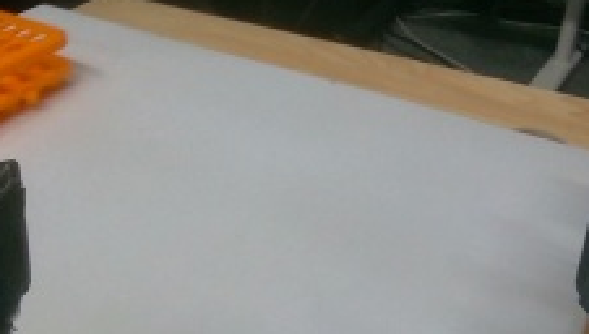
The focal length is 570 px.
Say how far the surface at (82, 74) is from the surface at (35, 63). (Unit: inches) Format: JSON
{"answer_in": 1.8}
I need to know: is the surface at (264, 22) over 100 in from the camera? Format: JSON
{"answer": false}
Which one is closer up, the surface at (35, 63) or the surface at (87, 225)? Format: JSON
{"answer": "surface at (87, 225)"}
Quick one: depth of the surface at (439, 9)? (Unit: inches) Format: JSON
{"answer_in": 82.0}
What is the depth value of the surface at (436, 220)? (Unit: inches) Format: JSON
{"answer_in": 12.9}
